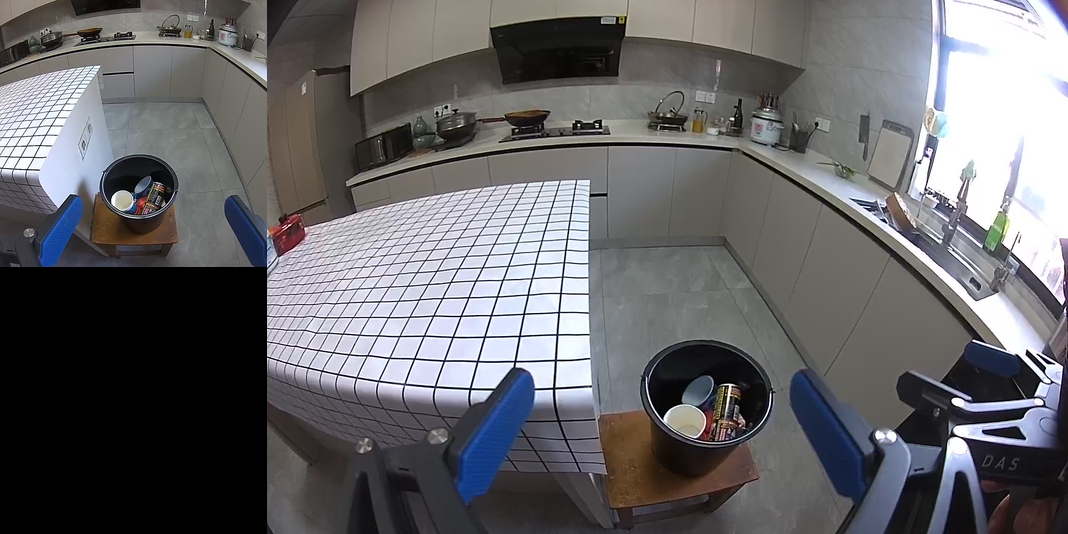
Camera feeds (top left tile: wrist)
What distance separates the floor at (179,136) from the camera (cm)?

160.3

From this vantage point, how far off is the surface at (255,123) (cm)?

92.0

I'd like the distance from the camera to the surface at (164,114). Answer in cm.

189.0

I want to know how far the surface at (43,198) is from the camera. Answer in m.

0.335

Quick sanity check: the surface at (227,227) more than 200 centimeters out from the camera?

No

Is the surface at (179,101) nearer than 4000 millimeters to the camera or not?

Yes

